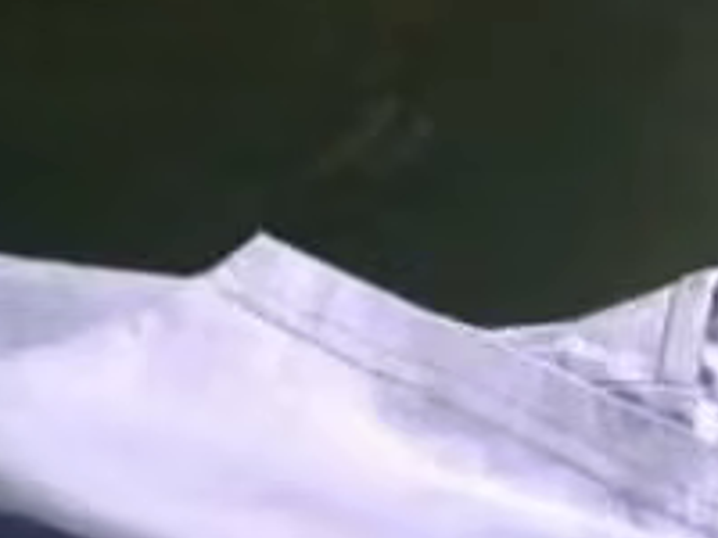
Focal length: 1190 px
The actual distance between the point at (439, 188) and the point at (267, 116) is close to 8 cm.
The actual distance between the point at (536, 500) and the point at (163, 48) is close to 27 cm.
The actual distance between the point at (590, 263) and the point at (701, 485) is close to 10 cm.
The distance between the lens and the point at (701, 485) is 25 cm.
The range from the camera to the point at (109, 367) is 29 cm.
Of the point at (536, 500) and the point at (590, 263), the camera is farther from the point at (590, 263).
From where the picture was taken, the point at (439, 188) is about 38 cm away.
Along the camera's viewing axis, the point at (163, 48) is 47 cm out.
